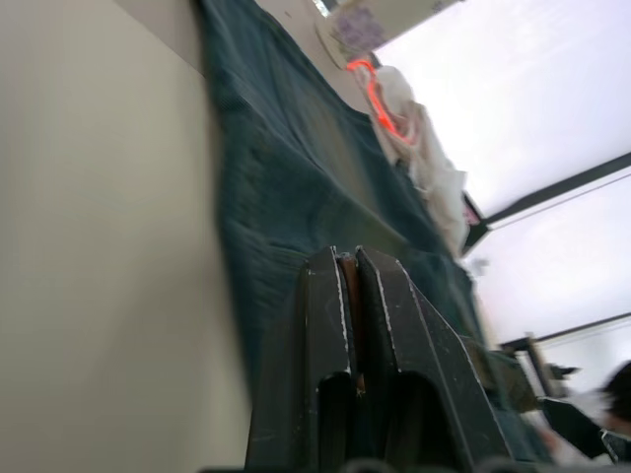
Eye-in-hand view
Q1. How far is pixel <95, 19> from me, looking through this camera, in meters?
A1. The camera is 0.137 m from pixel <95, 19>.

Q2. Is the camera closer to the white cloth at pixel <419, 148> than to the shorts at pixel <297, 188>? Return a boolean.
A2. False

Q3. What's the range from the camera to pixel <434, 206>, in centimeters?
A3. I'd estimate 63.7 cm.

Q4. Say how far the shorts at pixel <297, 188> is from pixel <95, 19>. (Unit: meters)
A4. 0.109 m

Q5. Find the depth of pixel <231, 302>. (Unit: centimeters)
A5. Roughly 13.1 cm from the viewpoint.

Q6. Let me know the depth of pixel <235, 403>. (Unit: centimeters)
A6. It's about 11.2 cm away.

